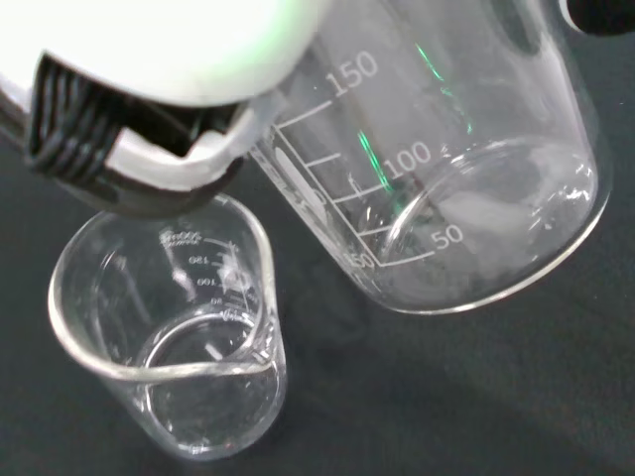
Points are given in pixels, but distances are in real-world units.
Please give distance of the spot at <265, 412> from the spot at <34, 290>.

Around 135 millimetres

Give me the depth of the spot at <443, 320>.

Around 292 millimetres

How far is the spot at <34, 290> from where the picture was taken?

Around 304 millimetres

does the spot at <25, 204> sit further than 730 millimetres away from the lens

No

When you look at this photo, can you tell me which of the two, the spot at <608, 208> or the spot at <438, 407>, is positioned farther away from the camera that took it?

The spot at <608, 208>

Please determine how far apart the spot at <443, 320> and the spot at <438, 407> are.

Around 43 millimetres

